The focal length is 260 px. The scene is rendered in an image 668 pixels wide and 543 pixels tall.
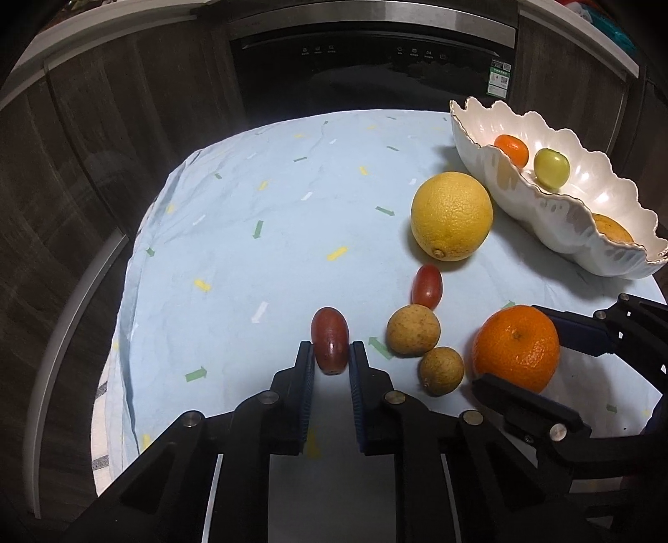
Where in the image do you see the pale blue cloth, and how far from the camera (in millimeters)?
(250, 272), 161 millimeters

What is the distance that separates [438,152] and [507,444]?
0.948 ft

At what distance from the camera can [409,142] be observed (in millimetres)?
262

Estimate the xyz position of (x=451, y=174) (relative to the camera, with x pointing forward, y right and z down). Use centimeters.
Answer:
(13.6, 7.5, -6.8)

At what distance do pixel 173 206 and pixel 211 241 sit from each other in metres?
0.086

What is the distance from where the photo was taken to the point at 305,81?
0.417 m

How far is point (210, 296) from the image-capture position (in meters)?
0.151

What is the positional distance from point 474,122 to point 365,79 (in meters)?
0.301

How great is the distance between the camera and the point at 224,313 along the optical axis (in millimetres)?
143

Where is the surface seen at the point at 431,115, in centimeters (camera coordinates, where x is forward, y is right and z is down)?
(32.4, 16.2, -26.9)

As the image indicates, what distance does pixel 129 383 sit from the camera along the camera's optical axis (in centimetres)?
11.4

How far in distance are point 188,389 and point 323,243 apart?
0.409 ft

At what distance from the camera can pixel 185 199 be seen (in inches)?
8.55

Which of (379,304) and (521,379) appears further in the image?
(379,304)

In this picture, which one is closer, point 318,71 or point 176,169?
point 176,169

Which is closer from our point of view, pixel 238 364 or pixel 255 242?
pixel 238 364

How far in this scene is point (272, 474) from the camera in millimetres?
92

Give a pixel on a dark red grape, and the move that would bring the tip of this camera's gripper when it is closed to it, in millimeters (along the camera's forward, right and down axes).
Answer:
(329, 336), offset (-12, 0, -10)

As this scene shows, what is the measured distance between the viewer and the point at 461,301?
0.462 feet
